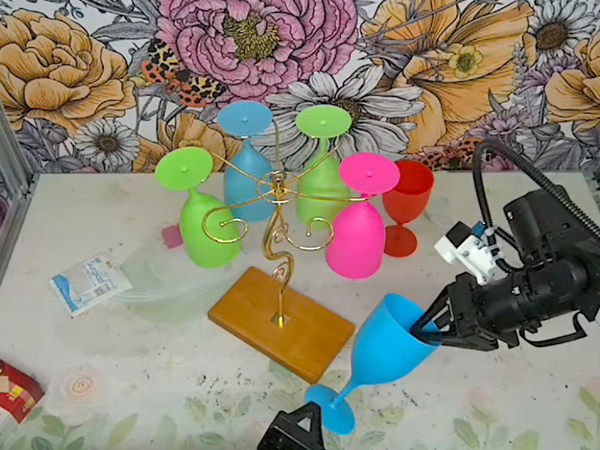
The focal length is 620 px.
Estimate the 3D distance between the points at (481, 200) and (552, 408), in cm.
41.4
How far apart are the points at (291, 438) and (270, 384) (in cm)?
31.1
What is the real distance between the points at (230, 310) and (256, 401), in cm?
16.3
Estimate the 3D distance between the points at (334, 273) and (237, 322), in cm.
22.0
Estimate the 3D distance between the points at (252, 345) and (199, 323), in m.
0.10
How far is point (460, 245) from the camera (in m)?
0.73
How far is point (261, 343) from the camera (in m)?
0.98
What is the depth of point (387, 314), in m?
0.68
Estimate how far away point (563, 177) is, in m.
1.27
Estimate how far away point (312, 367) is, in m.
0.96
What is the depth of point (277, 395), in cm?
94.3
